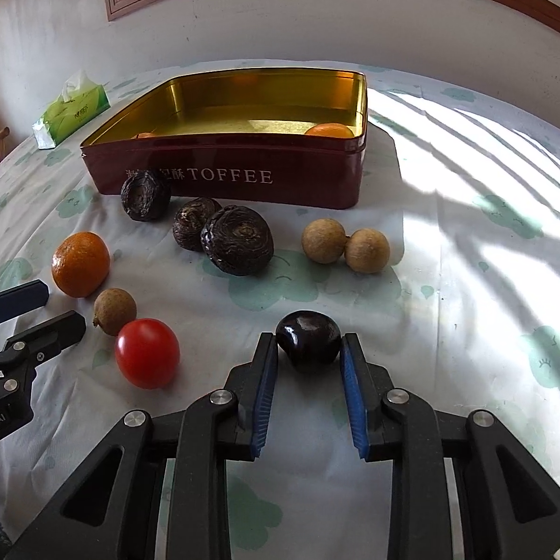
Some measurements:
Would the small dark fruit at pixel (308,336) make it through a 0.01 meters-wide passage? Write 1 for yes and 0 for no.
0
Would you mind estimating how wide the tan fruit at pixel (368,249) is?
roughly 0.023 meters
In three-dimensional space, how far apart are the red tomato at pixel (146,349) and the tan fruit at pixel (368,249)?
roughly 0.112 meters
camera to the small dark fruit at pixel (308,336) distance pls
roughly 0.111 meters
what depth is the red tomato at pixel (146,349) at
roughly 0.101 meters
